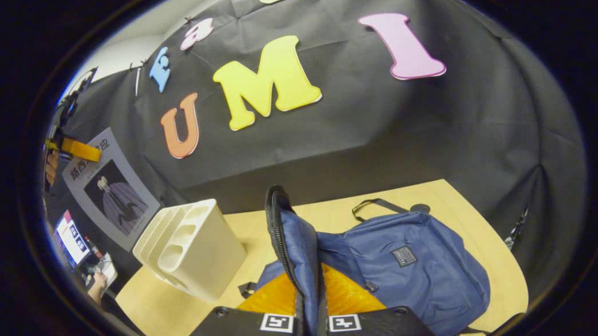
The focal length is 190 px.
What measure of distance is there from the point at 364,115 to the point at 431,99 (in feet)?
0.668

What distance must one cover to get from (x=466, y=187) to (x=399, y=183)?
24.7cm

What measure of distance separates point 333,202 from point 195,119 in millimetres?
679

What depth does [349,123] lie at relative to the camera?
0.480 metres

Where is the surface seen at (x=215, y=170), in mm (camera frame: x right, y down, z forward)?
(-344, 5, 700)

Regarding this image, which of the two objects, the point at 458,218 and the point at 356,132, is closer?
the point at 458,218

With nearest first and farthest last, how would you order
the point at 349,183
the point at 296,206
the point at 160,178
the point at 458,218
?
the point at 458,218 < the point at 349,183 < the point at 296,206 < the point at 160,178

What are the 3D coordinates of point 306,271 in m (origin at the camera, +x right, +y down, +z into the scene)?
(0.003, 0.070, 0.093)

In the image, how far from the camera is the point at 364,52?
0.390m

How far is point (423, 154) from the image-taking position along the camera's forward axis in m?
0.446

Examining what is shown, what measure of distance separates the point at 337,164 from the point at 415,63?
1.356 feet

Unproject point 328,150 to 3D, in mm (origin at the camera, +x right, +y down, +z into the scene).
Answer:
(85, -60, 522)

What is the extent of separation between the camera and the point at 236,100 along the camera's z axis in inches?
23.35

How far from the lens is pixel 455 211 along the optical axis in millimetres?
322

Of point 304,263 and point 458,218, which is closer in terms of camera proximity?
point 304,263

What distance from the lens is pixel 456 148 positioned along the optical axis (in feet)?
1.275

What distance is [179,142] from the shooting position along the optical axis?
0.742 meters

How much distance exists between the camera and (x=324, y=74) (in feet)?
1.520

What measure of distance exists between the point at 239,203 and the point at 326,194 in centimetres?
36.1

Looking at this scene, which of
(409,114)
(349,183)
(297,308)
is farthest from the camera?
(349,183)

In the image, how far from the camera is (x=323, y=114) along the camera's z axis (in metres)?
0.500

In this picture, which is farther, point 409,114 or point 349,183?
point 349,183

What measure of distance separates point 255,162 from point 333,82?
15.20 inches
